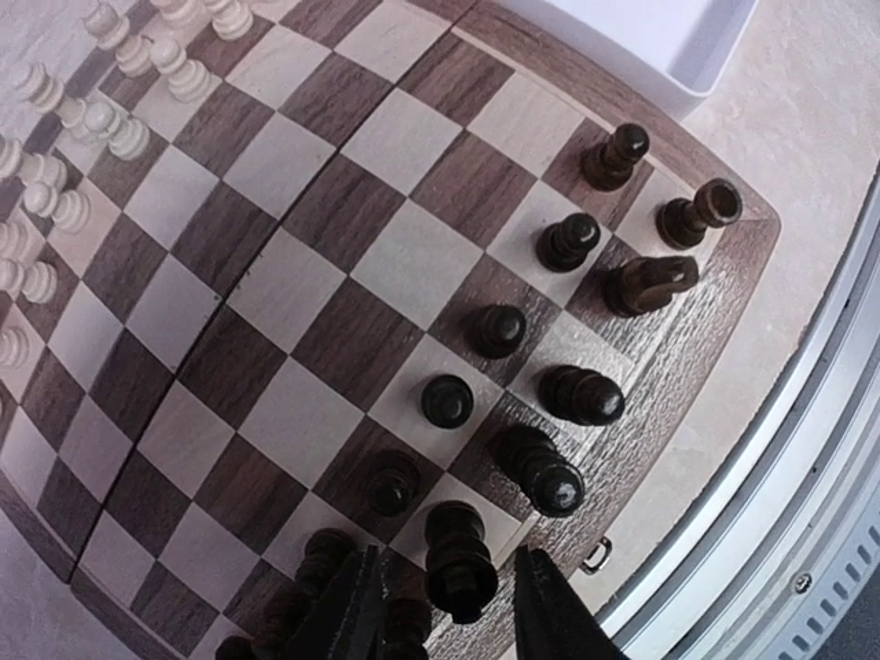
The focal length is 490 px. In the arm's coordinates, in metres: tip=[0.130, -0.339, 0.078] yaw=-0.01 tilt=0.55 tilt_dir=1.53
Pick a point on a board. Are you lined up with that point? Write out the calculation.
Board: pixel (270, 281)
Spot straight below the gripper: (447, 571)
Offset right in the image ≈ -0.053 m
Offset up in the image ≈ 0.072 m
Image right, in the arm's axes = (cos(yaw), sin(yaw)) = (cos(-0.01), sin(-0.01)) = (1.000, -0.010)
Image up, in the arm's axes = (-sin(yaw), cos(yaw)) = (0.010, 1.000)
Move = offset right × image right + offset up × image up = -0.053 × (1.000, -0.010) + 0.072 × (0.010, 1.000) = (-0.052, 0.073) m
Goal = tip + move = (0.130, -0.339) + (-0.052, 0.073) = (0.078, -0.266) m
Length of the move = √((-0.052)² + 0.073²) = 0.090 m
Lined up (within 0.02 m)? 0.090 ≥ 0.02, so no
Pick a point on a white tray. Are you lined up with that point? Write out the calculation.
White tray: pixel (667, 48)
Spot straight below the gripper: (447, 571)
Offset right in the image ≈ 0.107 m
Offset up in the image ≈ 0.184 m
Image right, in the arm's axes = (cos(yaw), sin(yaw)) = (cos(-0.01), sin(-0.01)) = (1.000, -0.010)
Image up, in the arm's axes = (-sin(yaw), cos(yaw)) = (0.010, 1.000)
Move = offset right × image right + offset up × image up = 0.107 × (1.000, -0.010) + 0.184 × (0.010, 1.000) = (0.109, 0.183) m
Goal = tip + move = (0.130, -0.339) + (0.109, 0.183) = (0.239, -0.156) m
Length of the move = √(0.109² + 0.183²) = 0.213 m
Lined up (within 0.02 m)? 0.213 ≥ 0.02, so no
